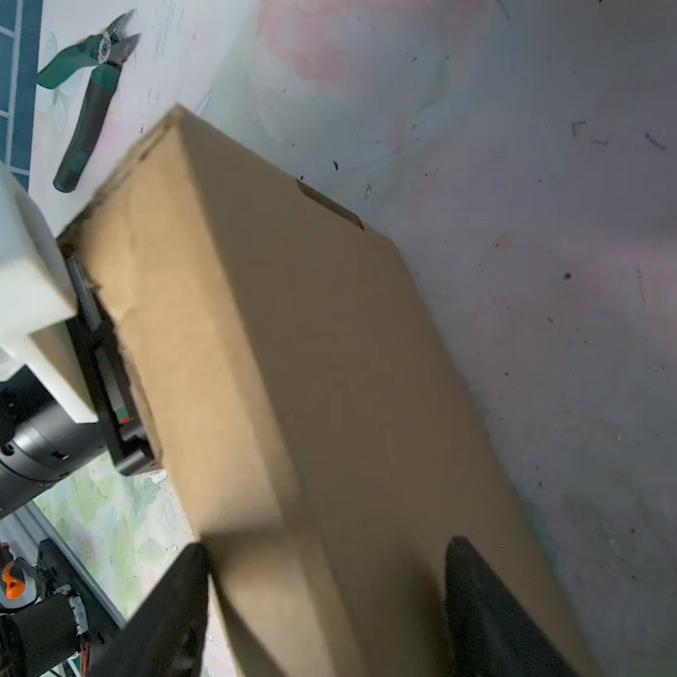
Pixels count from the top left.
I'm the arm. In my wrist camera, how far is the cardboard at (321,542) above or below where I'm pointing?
up: 1.7cm
